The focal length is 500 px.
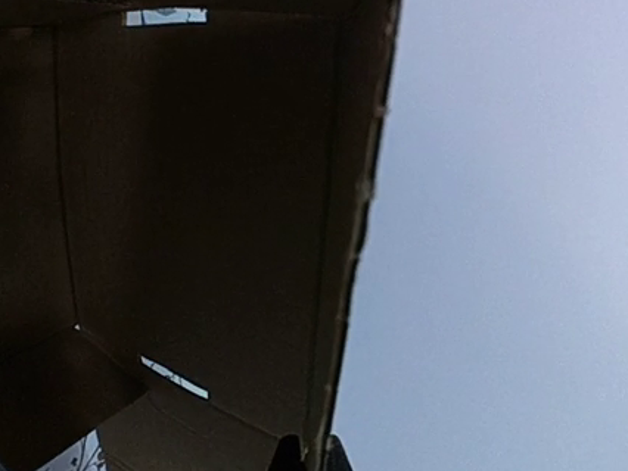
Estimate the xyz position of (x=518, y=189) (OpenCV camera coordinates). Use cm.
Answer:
(18.2, -3.9, 42.1)

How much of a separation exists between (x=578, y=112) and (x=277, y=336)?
0.388 m

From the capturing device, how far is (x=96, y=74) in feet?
0.450

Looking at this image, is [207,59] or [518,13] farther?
[518,13]

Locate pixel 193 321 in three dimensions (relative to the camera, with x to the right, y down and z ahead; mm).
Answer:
(-35, 26, 145)

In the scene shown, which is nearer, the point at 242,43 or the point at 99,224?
the point at 242,43

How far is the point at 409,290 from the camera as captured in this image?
1.507 ft

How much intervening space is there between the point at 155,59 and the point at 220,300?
2.68 inches

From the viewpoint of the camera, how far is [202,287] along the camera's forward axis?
140 millimetres

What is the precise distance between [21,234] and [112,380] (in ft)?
0.200

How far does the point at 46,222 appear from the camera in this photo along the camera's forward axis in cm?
15.7

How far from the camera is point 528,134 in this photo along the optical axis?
1.353ft

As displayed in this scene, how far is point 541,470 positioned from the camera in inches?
17.29

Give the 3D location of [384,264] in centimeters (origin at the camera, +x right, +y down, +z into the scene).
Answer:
(6.5, 2.7, 46.3)

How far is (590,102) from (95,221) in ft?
1.356

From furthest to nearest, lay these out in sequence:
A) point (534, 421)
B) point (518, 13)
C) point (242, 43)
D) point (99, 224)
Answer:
point (534, 421) > point (518, 13) > point (99, 224) > point (242, 43)

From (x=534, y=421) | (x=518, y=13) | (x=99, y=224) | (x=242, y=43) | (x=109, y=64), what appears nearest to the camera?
(x=242, y=43)

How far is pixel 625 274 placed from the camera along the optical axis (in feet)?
1.311

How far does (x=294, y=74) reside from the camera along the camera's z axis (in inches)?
4.12

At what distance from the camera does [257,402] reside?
13.8 centimetres

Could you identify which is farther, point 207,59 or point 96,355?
point 96,355

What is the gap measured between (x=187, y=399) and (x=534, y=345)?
1.220 ft

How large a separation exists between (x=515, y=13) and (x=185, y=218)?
0.395m
